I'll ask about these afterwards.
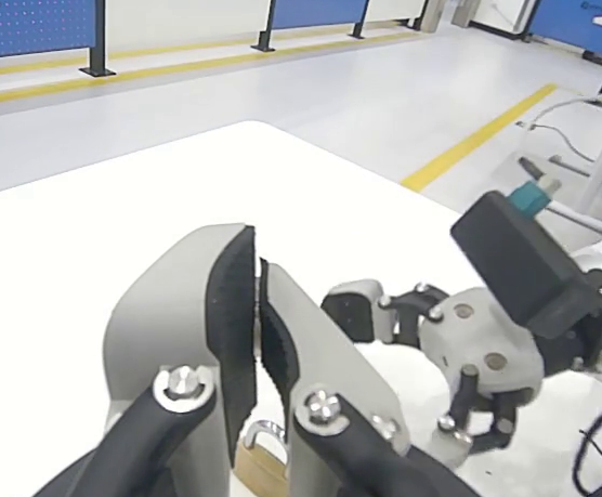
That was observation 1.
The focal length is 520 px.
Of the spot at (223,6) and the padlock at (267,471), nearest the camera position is the padlock at (267,471).
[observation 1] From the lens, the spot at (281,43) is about 3.84 m away.
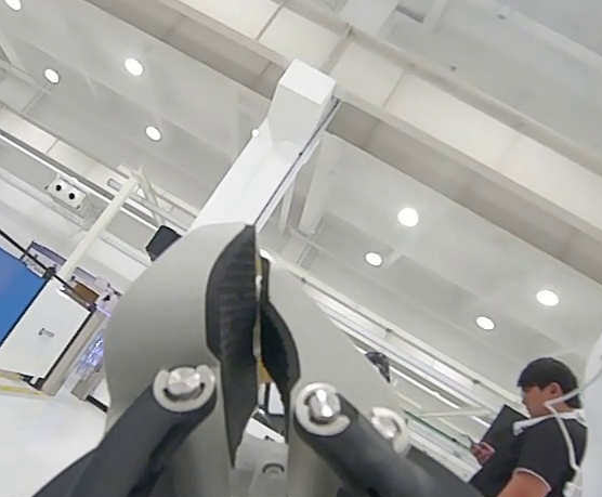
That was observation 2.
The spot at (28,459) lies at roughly 3.13 m from the camera.
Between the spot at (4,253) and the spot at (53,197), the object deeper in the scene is the spot at (53,197).
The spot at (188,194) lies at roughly 8.26 m from the camera.
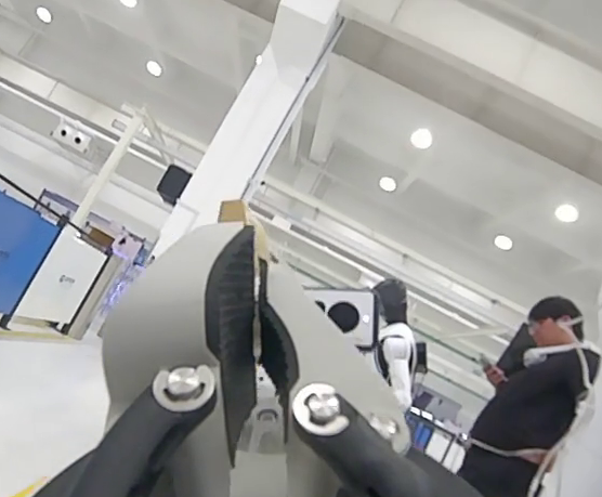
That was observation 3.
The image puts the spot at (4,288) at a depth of 4.13 m.
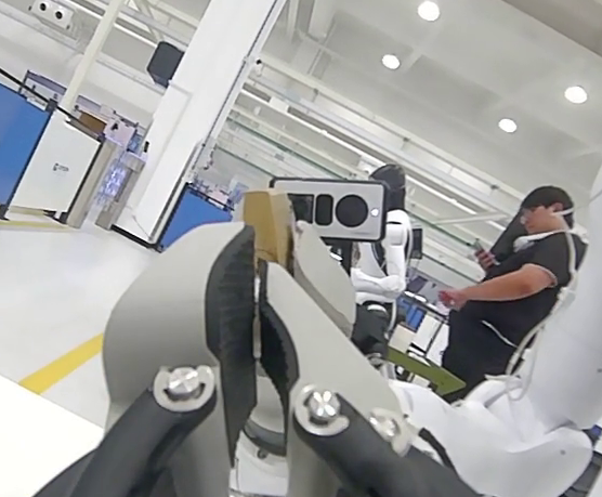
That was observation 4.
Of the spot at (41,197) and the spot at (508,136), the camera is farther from the spot at (508,136).
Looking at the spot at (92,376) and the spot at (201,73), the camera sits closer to the spot at (92,376).
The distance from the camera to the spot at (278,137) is 8.17 m.
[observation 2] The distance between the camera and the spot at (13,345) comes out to 4.49 m.
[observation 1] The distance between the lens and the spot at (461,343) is 0.32 m.
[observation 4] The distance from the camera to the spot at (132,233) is 6.28 m.
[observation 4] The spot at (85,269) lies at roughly 4.18 m from the camera.
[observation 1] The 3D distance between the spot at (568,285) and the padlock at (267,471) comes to 0.20 m.
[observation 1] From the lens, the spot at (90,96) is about 2.31 m away.
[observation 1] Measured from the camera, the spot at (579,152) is 3.31 m away.
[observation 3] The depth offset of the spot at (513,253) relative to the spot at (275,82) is 2.05 m.
